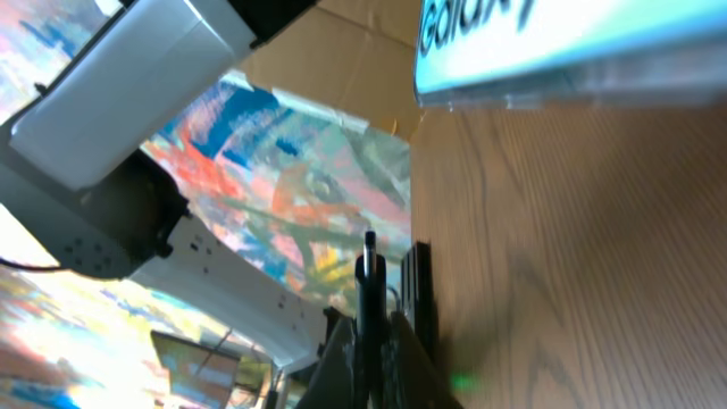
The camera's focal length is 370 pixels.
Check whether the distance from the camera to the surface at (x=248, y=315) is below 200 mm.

no

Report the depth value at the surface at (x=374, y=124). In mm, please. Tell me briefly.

Depth: 858 mm.

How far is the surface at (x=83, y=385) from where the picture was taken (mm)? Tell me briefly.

Approximately 2736 mm.

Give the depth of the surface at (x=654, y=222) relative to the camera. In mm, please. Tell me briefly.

The depth is 248 mm.

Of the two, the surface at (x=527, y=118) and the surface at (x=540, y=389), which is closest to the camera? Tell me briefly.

The surface at (x=540, y=389) is closer to the camera.

